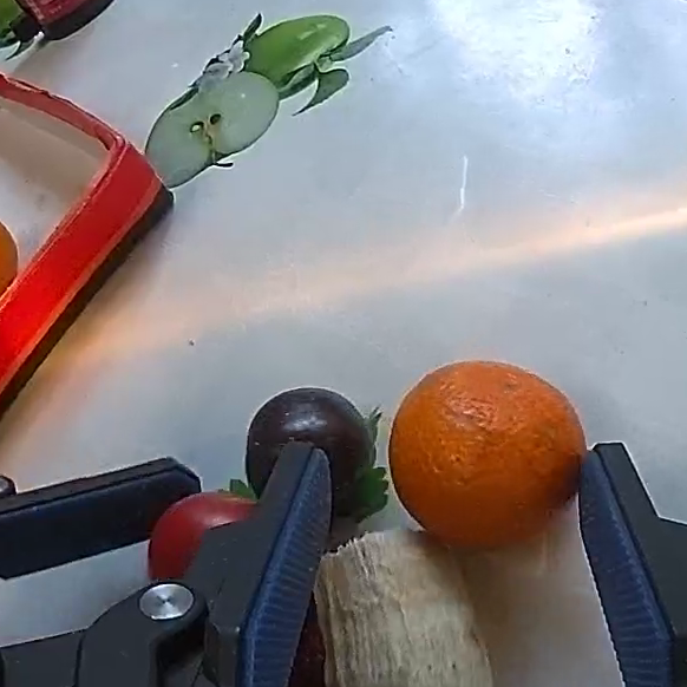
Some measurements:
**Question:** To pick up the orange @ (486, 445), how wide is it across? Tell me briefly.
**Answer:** It measures about 1.3 in.

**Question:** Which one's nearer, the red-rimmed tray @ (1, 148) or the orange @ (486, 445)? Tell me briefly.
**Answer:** The orange.

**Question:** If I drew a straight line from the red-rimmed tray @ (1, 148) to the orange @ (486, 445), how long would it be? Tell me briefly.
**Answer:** Roughly 11.9 in.

